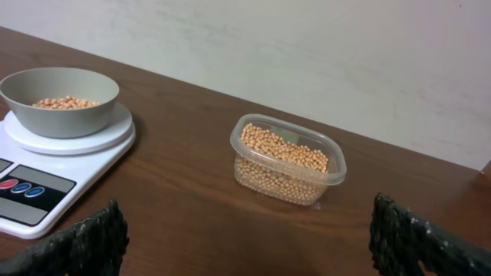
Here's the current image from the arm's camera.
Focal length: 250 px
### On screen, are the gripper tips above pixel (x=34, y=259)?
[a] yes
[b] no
[a]

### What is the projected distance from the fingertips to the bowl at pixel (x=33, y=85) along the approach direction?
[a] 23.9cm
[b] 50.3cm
[a]

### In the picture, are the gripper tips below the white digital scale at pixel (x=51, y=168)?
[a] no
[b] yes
[b]

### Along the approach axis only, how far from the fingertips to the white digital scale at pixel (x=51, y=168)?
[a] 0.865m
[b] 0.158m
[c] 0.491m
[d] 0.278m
[b]

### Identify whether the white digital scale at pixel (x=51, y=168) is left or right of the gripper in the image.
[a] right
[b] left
[b]

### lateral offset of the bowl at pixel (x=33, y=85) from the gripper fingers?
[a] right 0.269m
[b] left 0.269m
[b]

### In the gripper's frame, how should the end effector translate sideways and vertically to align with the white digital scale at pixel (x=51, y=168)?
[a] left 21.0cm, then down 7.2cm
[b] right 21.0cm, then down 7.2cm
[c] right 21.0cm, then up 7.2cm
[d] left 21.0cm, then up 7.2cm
[a]

